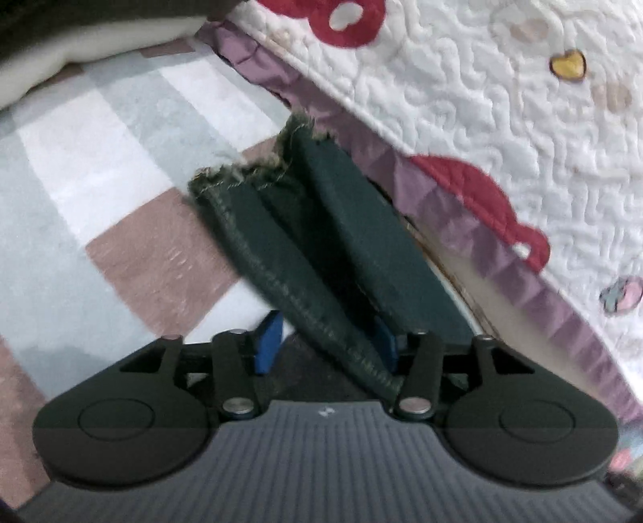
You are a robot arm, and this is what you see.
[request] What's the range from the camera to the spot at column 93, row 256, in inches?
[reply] 5
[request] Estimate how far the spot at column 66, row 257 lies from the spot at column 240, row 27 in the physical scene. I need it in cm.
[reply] 29
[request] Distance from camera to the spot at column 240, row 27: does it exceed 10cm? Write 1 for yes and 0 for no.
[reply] 1
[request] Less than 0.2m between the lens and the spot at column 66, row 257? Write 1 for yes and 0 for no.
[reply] 1
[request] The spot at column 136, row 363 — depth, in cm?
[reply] 8
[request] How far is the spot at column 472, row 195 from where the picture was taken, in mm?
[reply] 276
